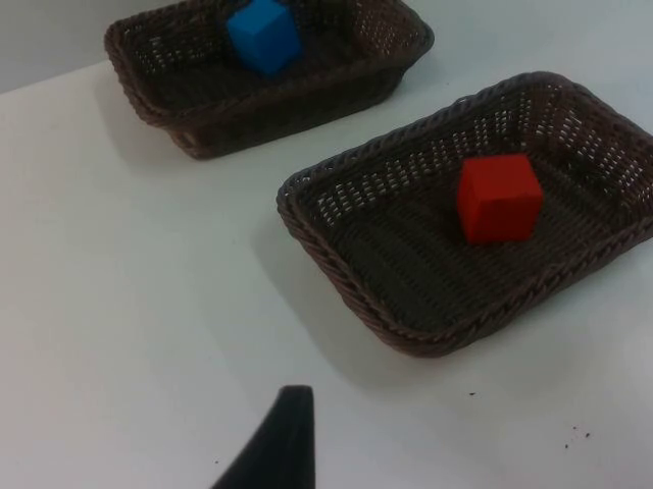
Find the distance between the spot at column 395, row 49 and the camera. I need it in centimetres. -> 64.8 centimetres
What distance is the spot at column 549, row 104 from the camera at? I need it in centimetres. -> 56.3 centimetres
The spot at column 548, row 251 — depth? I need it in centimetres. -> 49.9 centimetres
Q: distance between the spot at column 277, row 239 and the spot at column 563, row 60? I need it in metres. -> 0.400 metres
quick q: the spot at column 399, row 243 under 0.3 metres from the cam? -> no
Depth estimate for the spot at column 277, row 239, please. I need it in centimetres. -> 53.4 centimetres
